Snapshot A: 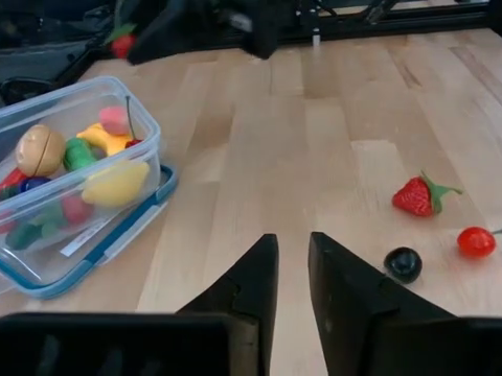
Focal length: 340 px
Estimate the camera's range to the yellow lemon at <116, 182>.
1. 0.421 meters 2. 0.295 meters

2

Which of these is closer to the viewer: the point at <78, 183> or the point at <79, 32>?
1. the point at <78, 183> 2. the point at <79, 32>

1

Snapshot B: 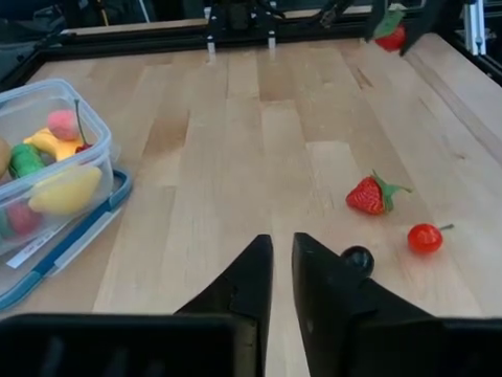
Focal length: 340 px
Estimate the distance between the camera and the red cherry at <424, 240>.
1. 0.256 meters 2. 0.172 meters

1

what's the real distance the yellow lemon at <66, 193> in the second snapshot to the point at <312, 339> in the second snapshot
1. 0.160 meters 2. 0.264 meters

2

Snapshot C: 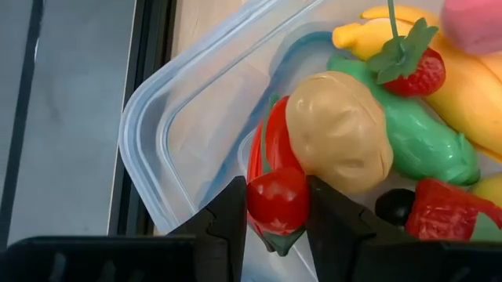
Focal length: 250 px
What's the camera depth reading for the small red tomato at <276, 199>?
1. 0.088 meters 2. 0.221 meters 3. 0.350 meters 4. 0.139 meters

1

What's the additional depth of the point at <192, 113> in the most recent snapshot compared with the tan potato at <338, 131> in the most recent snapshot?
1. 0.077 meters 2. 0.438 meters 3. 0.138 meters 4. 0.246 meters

1

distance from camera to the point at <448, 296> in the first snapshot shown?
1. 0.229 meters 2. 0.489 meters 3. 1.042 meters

1

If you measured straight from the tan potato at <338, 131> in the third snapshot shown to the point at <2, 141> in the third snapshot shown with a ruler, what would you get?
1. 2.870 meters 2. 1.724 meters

2

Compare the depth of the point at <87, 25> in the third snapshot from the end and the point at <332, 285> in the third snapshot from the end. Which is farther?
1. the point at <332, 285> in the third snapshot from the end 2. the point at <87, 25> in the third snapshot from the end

2

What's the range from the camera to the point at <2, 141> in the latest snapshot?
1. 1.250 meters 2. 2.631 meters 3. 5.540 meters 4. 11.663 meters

1

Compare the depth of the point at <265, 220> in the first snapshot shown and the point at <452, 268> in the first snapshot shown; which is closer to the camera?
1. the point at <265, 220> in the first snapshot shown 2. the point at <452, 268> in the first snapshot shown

2

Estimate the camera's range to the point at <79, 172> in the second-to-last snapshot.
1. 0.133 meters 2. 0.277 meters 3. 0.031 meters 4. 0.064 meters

2

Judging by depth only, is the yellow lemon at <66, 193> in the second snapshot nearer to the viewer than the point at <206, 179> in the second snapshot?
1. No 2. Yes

2

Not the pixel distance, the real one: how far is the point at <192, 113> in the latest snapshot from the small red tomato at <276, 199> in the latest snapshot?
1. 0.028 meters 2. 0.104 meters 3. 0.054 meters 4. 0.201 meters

2

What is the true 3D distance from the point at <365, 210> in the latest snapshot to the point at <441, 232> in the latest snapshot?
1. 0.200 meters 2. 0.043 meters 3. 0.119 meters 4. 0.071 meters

2

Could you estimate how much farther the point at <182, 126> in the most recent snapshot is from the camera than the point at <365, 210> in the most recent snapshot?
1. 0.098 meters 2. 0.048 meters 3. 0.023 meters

1

